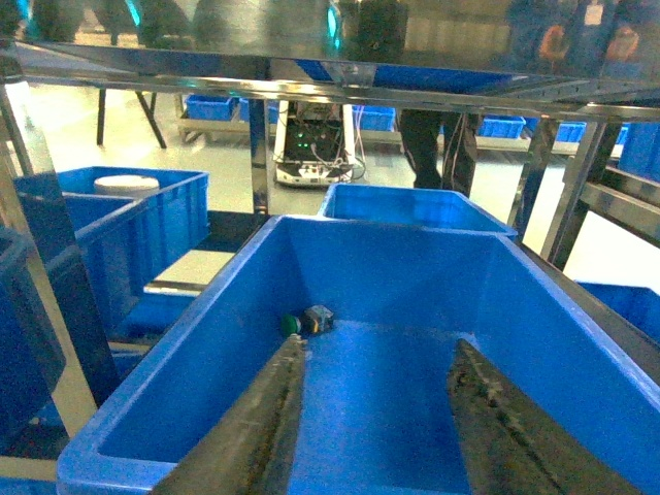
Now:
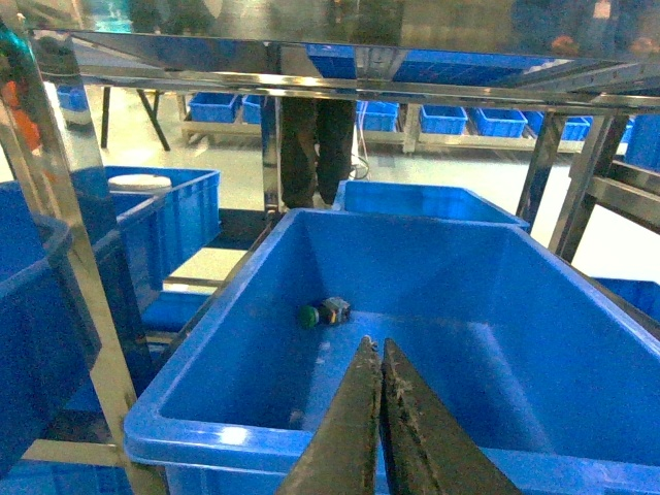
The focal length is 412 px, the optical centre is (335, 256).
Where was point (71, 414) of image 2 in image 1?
[38, 428]
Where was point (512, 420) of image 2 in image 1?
hidden
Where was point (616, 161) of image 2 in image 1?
[609, 167]
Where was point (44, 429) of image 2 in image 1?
[10, 443]
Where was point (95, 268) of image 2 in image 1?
[50, 286]
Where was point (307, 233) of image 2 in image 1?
[290, 240]
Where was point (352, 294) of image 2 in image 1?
[336, 302]
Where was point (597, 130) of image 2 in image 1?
[591, 135]
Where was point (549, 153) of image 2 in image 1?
[542, 156]
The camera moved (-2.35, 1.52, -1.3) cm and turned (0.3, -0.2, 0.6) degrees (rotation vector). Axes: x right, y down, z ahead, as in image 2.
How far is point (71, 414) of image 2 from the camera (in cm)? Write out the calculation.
Match in image 1: (38, 428)
Lens distortion: small
Corrected for the turn = (38, 428) rotated by (-0.3, 0.2, -0.6) degrees = (41, 433)
Parallax in x = 41 - 71 = -30 px
Pixels from centre = 41 - 335 = -294 px
Depth = (focal length · move right - pixels from centre · move ahead) / parallax = (412 · (-2.35) - (-294) · (-1.3)) / (-30) = (-968.2 - 382.2) / (-30) = -1350.4 / (-30) = 45.0 cm
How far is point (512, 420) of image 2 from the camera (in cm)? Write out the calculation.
Match in image 1: hidden, so can't triangulate
Depth by eye ≈ 48.3 cm
